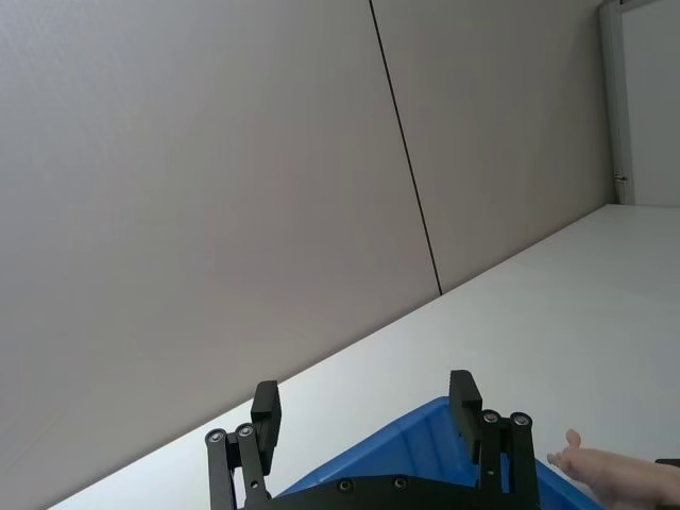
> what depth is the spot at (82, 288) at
43.2 cm
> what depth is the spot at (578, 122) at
73.3 cm
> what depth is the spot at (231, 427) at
48.3 cm
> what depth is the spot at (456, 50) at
60.1 cm
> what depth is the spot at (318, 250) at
55.4 cm
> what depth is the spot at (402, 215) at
60.6 cm
